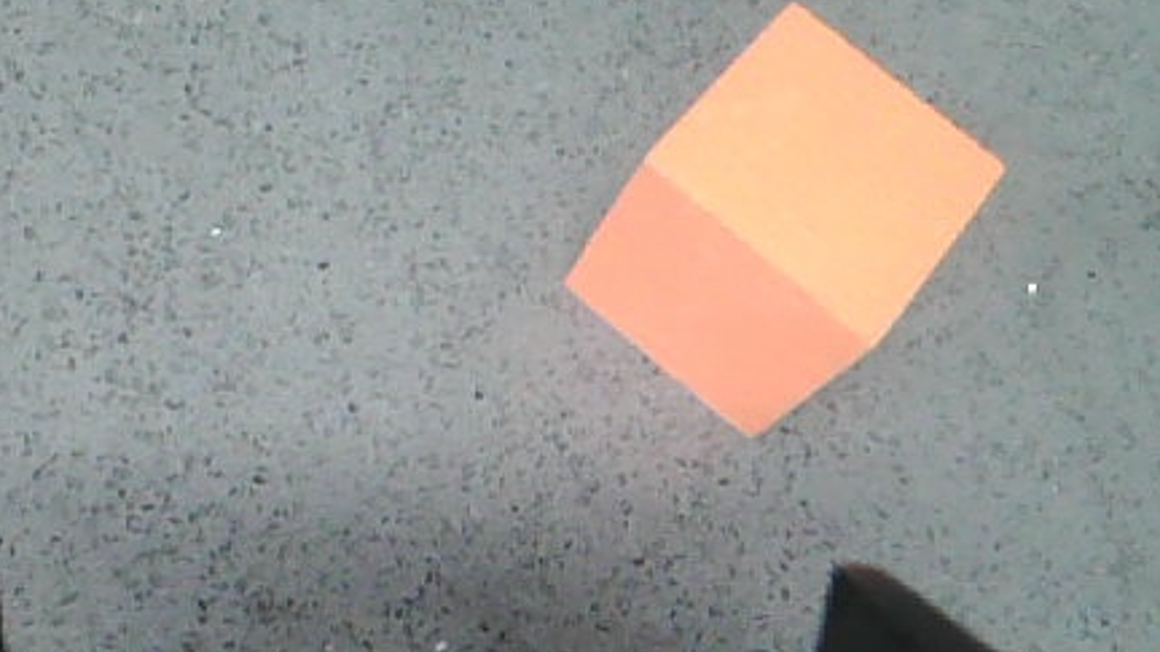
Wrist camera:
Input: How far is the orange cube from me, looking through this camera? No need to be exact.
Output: 274 millimeters
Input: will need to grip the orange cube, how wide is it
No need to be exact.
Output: 59 millimeters
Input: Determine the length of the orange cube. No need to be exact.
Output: 83 millimeters
